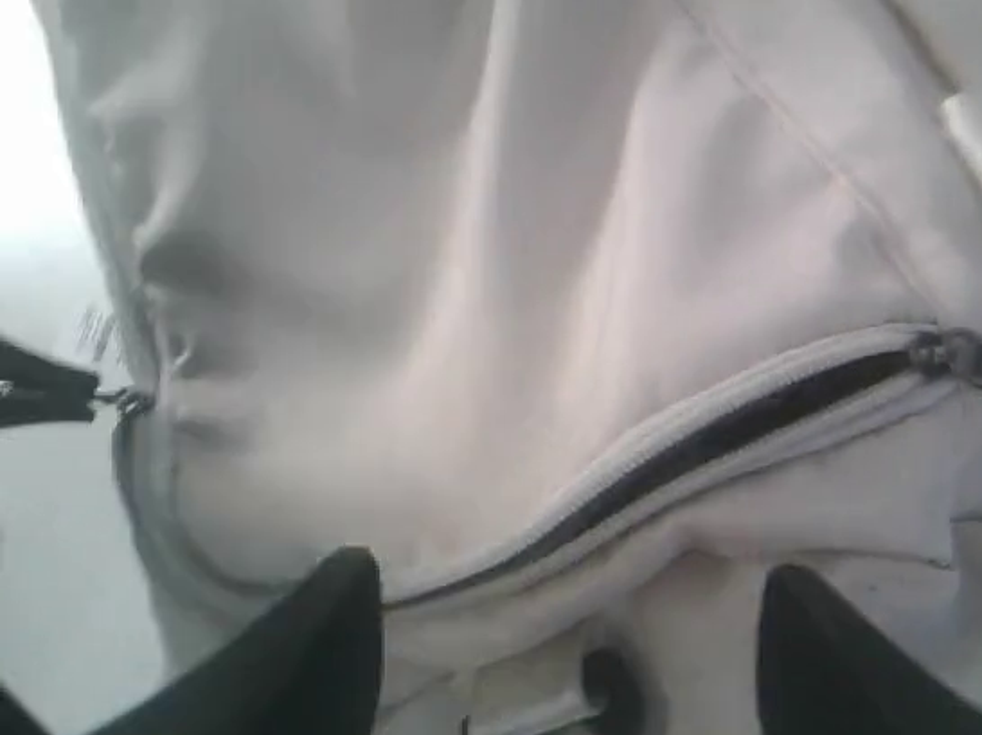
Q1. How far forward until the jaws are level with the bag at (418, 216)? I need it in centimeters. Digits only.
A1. 20.2

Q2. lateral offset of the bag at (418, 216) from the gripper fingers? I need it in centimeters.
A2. 5.0 left

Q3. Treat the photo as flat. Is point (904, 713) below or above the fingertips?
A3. below

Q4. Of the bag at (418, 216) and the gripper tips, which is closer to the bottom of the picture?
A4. the gripper tips

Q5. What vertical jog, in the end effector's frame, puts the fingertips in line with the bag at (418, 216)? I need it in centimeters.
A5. 2.3 up

